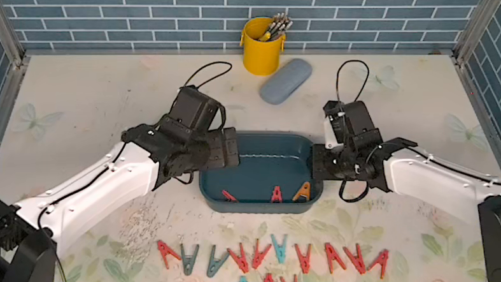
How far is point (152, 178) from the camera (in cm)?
60.0
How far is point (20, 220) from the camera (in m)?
0.467
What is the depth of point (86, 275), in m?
0.866
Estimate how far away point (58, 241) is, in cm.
47.0
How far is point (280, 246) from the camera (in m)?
0.903
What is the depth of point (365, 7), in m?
1.160
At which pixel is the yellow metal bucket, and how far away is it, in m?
(261, 53), 1.142 m
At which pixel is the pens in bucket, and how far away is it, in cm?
(281, 23), 105.9 cm
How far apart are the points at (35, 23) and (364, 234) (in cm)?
92.7
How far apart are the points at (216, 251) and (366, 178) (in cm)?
35.0
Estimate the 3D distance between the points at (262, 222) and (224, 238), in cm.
8.4
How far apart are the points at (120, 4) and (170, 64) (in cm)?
19.4
